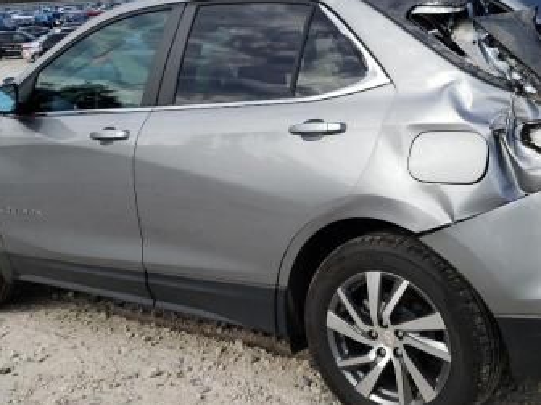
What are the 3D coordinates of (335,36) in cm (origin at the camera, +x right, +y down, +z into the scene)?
(26, -65, 327)

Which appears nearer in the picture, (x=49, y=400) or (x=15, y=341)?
(x=49, y=400)

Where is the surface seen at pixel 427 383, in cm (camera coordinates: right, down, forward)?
(58, 67, 307)

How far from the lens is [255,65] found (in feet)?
11.5

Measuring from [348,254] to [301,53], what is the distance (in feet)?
2.77

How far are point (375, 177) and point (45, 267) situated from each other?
207 cm

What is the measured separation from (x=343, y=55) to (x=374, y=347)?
1.13m

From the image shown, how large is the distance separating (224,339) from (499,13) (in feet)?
7.06

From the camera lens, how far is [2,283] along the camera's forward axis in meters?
4.73

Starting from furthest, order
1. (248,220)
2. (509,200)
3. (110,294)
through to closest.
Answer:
(110,294)
(248,220)
(509,200)

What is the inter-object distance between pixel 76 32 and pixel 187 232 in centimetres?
126

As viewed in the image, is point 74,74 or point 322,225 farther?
point 74,74

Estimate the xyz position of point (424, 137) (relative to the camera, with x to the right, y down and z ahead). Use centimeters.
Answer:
(54, -23, 292)

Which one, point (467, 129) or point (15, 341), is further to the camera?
point (15, 341)

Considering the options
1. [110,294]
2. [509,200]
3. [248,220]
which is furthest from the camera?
[110,294]

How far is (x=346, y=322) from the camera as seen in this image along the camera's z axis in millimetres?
3226

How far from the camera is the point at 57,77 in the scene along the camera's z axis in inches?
167

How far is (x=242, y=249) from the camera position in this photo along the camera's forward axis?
3.48 metres

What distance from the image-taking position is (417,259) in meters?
2.95

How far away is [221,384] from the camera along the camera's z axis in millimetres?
3783

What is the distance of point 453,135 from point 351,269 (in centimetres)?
64

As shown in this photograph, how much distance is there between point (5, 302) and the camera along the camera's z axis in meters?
4.89

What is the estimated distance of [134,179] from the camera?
12.3 ft
